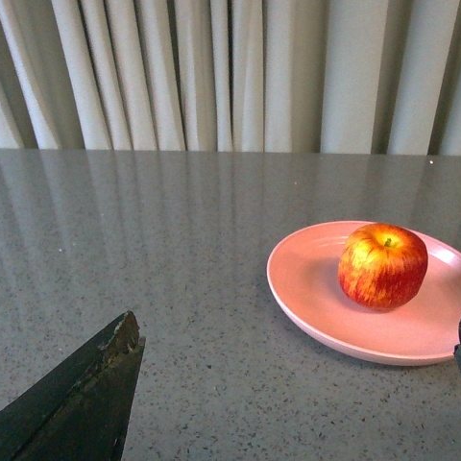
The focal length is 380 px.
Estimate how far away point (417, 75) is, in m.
0.65
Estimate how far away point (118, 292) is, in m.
0.36
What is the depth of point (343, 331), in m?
0.31
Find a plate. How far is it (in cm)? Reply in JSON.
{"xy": [416, 333], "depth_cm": 30.9}
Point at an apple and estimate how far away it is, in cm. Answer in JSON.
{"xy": [384, 259], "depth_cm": 29.3}
